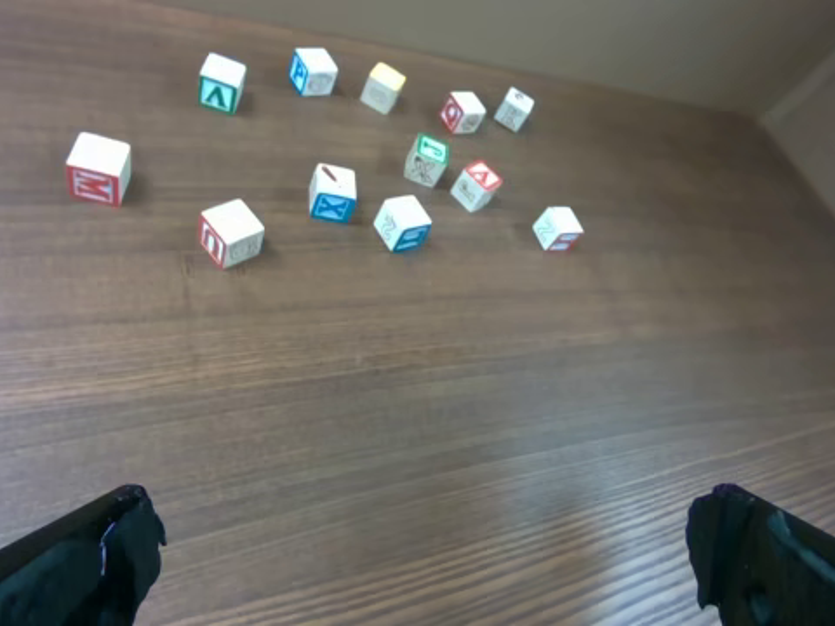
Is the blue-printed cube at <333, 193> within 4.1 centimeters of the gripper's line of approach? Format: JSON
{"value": false}
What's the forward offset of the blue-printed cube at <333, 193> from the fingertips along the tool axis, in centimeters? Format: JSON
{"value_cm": 35}
